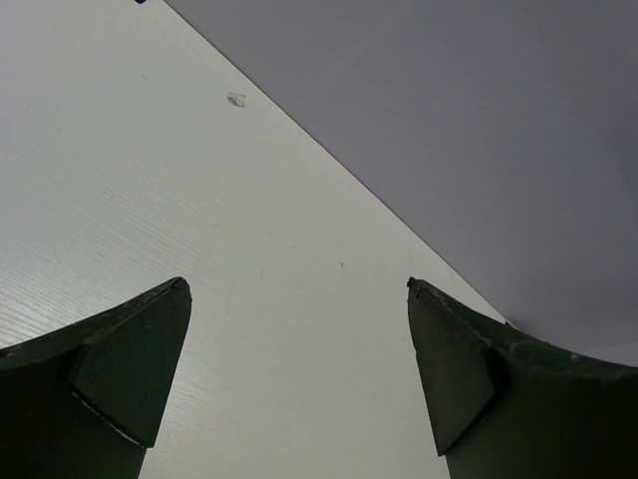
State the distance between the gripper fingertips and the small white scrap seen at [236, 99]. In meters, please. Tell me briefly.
I estimate 0.437 m.
